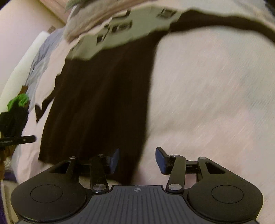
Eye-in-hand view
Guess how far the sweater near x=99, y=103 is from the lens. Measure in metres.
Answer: 0.22 m.
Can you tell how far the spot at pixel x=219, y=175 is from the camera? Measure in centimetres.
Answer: 6 cm.
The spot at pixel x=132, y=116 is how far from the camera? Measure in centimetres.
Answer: 19 cm.
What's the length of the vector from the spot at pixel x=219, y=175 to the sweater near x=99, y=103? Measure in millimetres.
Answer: 204 mm.
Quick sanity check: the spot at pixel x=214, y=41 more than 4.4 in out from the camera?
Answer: Yep.
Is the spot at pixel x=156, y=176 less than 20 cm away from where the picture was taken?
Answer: Yep.
